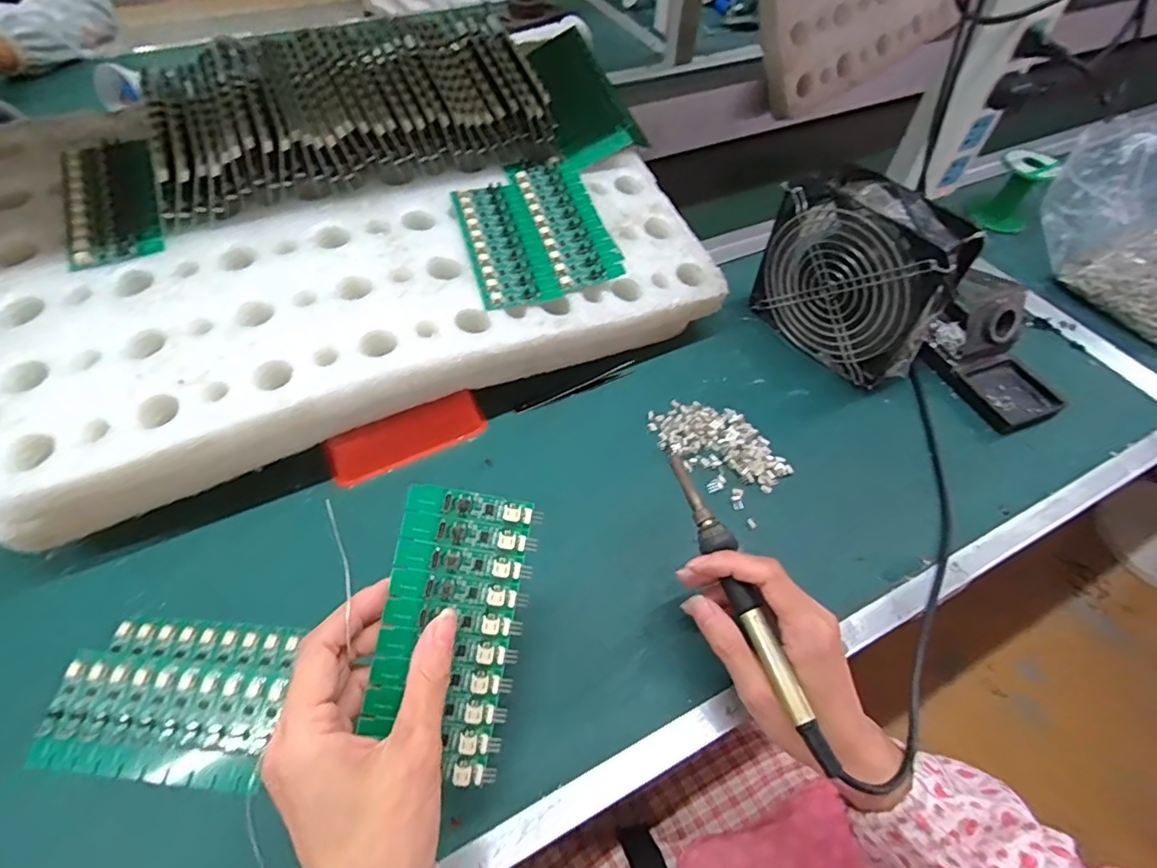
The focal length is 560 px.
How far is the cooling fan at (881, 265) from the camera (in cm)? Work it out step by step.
Opposite edges: (784, 191), (953, 296)
Actual size across the view ~ 17.8 cm
Size in the image = sqrt((953 - 784)**2 + (296 - 191)**2) = 199 px
Distance from the camera = focal length * actual size / size in the image = 560 * 17.8 / 199 = 50.1 cm
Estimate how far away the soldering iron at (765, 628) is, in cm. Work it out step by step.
Opposite edges: (669, 464), (911, 765)
Actual size across the view ~ 22.8 cm
Size in the image = sqrt((911 - 669)**2 + (765 - 464)**2) = 386 px
Distance from the camera = focal length * actual size / size in the image = 560 * 22.8 / 386 = 33.1 cm
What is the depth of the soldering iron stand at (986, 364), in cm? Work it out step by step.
Opposite edges: (950, 301), (1062, 409)
Actual size across the view ~ 14.2 cm
Size in the image = sqrt((1062 - 950)**2 + (409 - 301)**2) = 156 px
Distance from the camera = focal length * actual size / size in the image = 560 * 14.2 / 156 = 51.0 cm
